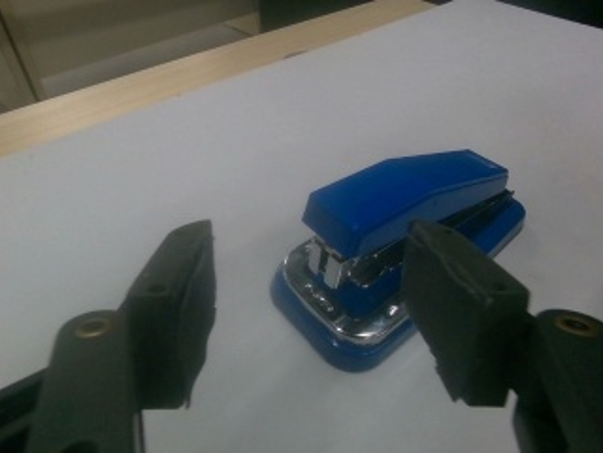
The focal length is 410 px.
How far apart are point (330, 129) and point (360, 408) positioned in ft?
0.600

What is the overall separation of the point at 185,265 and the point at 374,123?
0.762 ft

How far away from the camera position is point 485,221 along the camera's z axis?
0.202 metres

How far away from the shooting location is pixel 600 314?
18.6 cm

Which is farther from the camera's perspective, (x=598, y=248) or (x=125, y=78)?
(x=125, y=78)

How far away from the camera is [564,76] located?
0.349 m

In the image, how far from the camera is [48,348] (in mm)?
155

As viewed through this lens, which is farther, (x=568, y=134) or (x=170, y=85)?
(x=170, y=85)

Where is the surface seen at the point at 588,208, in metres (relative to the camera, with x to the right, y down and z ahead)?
(0.156, -0.010, 0.235)

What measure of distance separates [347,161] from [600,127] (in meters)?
0.183

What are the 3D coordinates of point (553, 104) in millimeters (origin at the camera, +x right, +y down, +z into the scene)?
(185, -90, 315)

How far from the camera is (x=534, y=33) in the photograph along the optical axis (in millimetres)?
414

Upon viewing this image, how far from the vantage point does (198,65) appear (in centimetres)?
38.6

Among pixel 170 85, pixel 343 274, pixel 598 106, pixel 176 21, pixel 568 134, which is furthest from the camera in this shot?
pixel 176 21

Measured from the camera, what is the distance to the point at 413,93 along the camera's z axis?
1.044 ft

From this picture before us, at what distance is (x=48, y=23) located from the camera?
3.703ft

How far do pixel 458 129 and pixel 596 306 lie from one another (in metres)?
0.142
